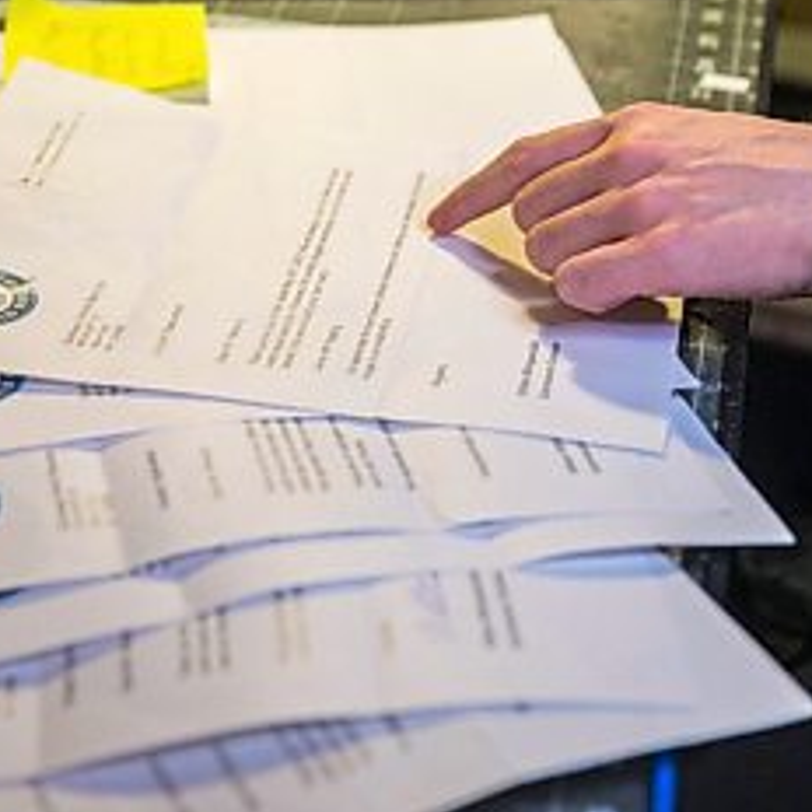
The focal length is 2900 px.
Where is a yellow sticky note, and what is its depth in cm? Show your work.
Position in the image: (110, 40)
Edges: (8, 26), (204, 50)
Span in the image = sqrt((204 - 8)^2 + (50 - 26)^2) = 197 px
True span ≈ 8.0 cm
Distance = focal length * true span / span in the image = 2900 * 8.0 / 197 = 117.8 cm
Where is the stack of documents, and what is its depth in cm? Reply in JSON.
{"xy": [218, 470], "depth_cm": 93.9}
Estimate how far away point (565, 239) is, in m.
1.014
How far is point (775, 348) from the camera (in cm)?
152.9
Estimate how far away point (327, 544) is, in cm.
91.5
